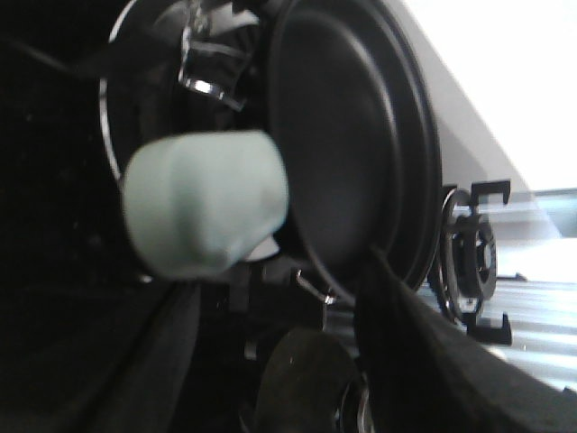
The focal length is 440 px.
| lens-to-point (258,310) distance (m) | 0.260 |
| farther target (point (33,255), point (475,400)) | point (33,255) |
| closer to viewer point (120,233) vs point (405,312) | point (405,312) |
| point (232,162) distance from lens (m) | 0.110 |
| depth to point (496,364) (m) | 0.076 |
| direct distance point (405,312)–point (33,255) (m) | 0.147 |
